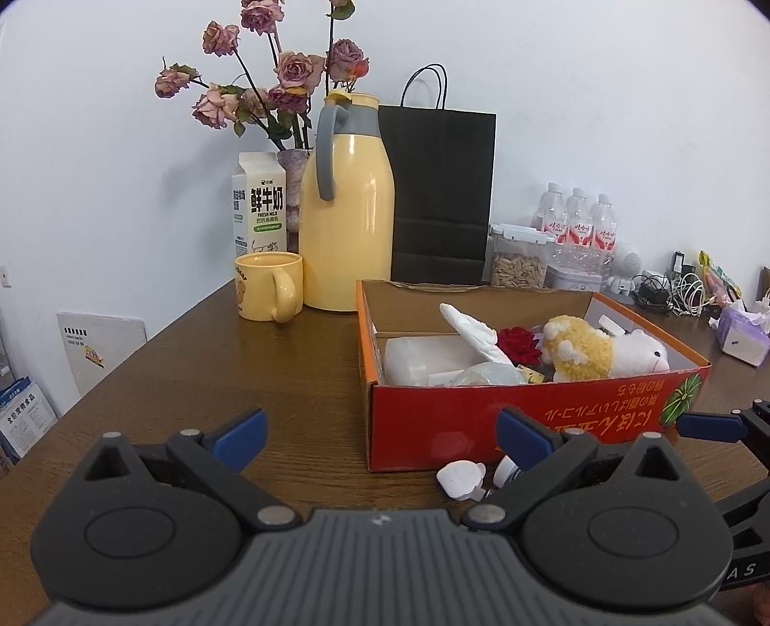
- If a background remover erased everything farther away than the nearer of the seed jar and the yellow-and-white plush toy, would the seed jar survive?
(A) no
(B) yes
- A
- If this photo were rotated a quarter turn anticlockwise, which part would the seed jar end up in, bottom or top?
(A) bottom
(B) top
- B
- The arm nudges the yellow thermos directly toward the yellow-and-white plush toy. In which image direction does the yellow thermos move, left or right?
(A) left
(B) right
- B
- Which side edge of the frame is the seed jar farthest from: left or right?
(A) right
(B) left
- B
- After turning the image a quarter turn clockwise, would the yellow thermos sit above or below the white wrapped pack?
(A) above
(B) below
- A
- If the lens is focused on the yellow thermos, should I tell the photographer to turn the focus farther or nearer to sharpen the yellow-and-white plush toy?
(A) farther
(B) nearer
- B
